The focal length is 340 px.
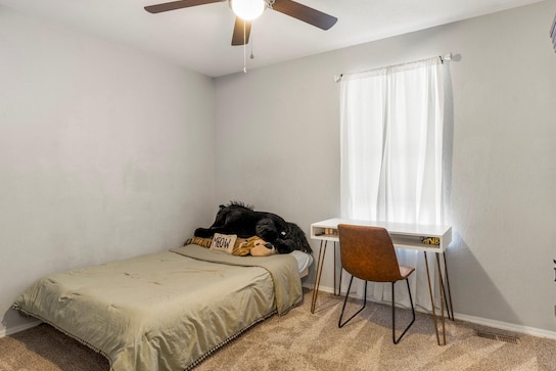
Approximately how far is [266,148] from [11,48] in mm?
2288

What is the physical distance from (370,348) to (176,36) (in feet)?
9.43

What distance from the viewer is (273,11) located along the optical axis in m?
2.47

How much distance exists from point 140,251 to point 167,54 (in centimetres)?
197

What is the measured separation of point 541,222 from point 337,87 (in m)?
1.95

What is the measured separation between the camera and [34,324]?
2.61 m

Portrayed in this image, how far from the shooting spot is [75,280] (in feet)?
7.82

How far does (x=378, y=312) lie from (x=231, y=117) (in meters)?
2.59

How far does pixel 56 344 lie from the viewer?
234 cm

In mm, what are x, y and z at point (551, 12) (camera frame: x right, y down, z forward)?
(1893, -1198, 2311)

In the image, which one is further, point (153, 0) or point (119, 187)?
point (119, 187)

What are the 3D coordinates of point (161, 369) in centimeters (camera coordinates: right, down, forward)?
(-62, 98, 182)

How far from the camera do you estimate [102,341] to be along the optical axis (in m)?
1.85

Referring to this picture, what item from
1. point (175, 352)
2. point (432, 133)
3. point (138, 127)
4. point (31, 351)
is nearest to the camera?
point (175, 352)

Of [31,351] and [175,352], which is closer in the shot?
[175,352]

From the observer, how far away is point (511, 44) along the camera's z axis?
2448 mm

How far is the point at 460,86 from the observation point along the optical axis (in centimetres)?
265

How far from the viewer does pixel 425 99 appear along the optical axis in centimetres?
275

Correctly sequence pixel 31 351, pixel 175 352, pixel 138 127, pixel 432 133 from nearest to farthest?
pixel 175 352
pixel 31 351
pixel 432 133
pixel 138 127

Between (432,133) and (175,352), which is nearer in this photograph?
(175,352)

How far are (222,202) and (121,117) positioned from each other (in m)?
1.51

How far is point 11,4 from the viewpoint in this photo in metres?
2.37

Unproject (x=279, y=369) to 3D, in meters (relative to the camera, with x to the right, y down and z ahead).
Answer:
(0.01, 1.09, 2.02)
